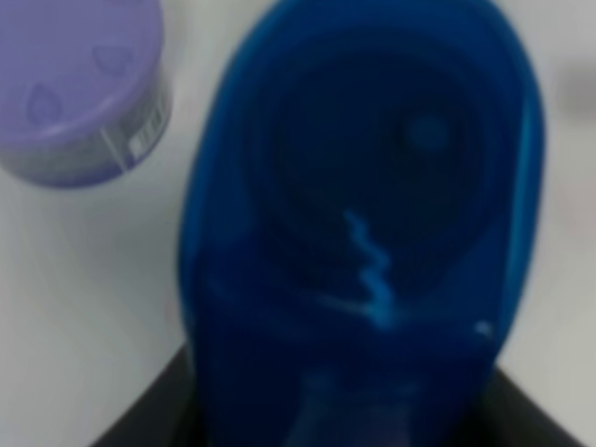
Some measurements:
Depth estimate for pixel (540, 262), please. I need it in m. Number only.

0.225

From where this photo was taken, how far away is pixel (47, 30)? I need it in m. Number only.

0.178

As seen in the photo, which lies farther from the camera: pixel (570, 105) or pixel (40, 163)?

pixel (570, 105)

farther from camera: pixel (66, 310) than pixel (106, 2)?

yep

If I'm looking through this camera, how far away is pixel (105, 437)? I need it in m. Number only.

0.085

